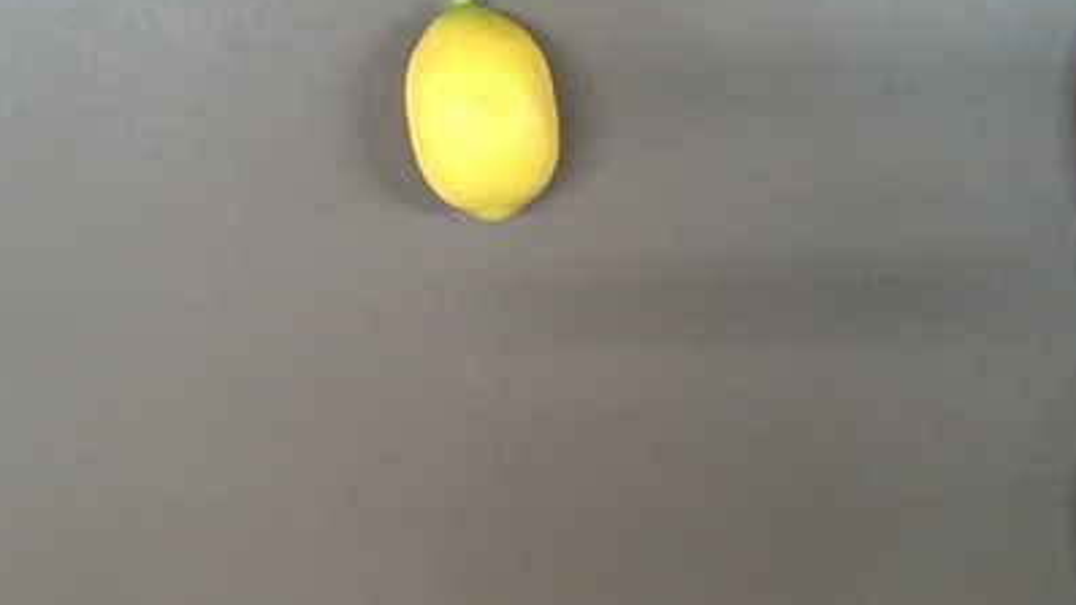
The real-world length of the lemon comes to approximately 3.4 inches.
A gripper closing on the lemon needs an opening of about 2.4 inches.
